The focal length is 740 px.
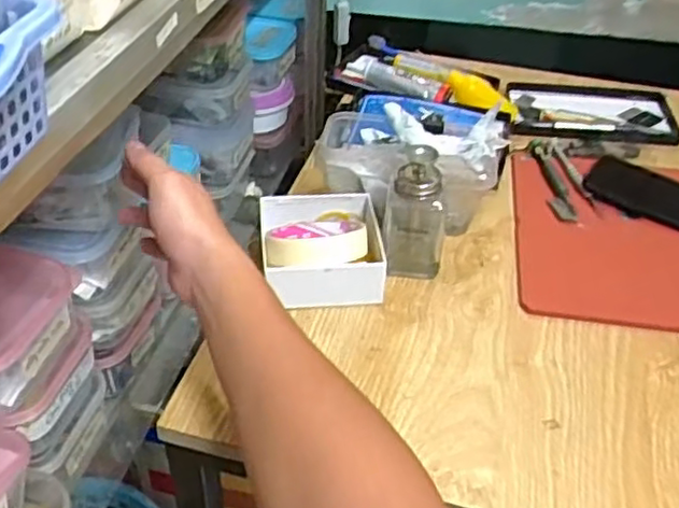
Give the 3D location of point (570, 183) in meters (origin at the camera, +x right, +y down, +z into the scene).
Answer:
(0.222, -0.068, 0.711)

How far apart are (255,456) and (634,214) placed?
426 millimetres

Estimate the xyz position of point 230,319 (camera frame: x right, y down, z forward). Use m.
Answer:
(-0.070, 0.042, 0.474)

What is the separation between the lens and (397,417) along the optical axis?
1.780 ft

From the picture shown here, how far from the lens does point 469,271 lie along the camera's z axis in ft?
2.146

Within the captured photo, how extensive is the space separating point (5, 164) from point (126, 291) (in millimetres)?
359

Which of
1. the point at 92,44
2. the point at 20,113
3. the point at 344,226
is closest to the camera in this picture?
the point at 20,113

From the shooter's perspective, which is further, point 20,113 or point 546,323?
point 546,323

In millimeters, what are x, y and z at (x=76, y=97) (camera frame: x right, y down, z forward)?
(-159, -95, 443)

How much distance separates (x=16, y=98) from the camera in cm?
35.6

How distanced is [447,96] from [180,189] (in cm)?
40.4

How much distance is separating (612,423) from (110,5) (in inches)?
18.04

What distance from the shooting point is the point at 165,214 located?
0.506 m

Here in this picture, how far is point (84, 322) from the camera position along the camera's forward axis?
0.650 metres

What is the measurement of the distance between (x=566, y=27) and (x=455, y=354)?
1.762 feet

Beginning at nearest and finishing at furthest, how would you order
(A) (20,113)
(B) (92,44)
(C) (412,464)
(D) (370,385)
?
(A) (20,113), (C) (412,464), (B) (92,44), (D) (370,385)

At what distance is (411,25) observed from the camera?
1309 millimetres

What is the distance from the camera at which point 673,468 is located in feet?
1.658

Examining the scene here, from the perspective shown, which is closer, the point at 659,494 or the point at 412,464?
the point at 412,464

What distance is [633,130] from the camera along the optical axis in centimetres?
78.9

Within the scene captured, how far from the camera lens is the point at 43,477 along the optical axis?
0.618 meters

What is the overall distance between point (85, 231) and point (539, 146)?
0.451 m

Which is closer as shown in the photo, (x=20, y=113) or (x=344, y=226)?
(x=20, y=113)
